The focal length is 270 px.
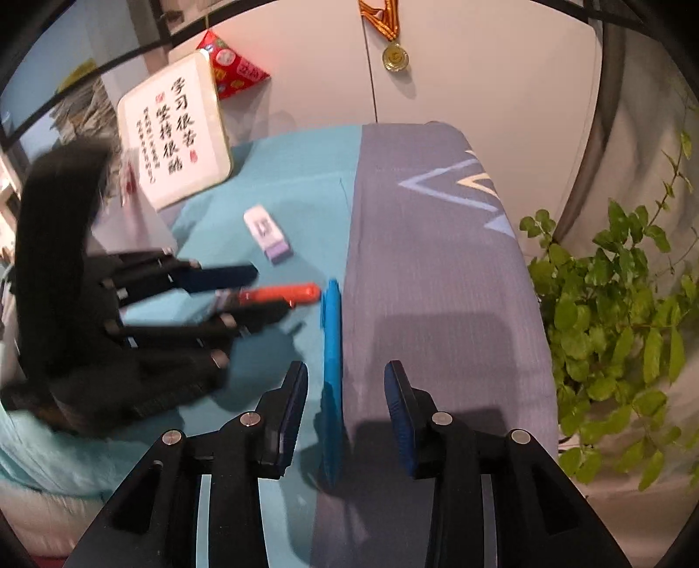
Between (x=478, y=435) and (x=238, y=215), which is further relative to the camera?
(x=238, y=215)

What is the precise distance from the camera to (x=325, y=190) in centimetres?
28.3

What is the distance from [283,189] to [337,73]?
38.8 centimetres

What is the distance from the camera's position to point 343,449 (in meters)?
0.138

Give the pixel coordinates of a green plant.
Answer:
(621,306)

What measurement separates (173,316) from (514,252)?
0.315m

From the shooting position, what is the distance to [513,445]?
0.060m

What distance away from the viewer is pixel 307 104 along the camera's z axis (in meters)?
0.510

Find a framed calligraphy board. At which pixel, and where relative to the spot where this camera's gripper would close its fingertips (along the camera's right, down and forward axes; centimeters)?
[175, 129], offset (-26.4, -29.5, 15.8)

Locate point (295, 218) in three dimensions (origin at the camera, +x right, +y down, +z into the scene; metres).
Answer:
(-0.052, -0.081, 0.261)

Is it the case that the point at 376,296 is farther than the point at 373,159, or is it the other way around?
the point at 373,159

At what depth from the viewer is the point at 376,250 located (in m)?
0.221

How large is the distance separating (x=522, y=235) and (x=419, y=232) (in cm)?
64.2

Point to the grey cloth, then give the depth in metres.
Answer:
[437,262], 0.204 metres

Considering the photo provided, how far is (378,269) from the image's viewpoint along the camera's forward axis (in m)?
0.209

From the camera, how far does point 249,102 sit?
0.511 m

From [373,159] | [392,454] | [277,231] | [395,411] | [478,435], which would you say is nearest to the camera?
[478,435]

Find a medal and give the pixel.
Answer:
[396,57]

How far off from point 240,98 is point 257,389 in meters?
0.688

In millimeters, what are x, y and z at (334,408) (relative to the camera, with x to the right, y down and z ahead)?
(-8, 64, 148)

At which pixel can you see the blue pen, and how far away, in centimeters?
(332, 372), 16.1 centimeters

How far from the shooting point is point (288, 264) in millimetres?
227
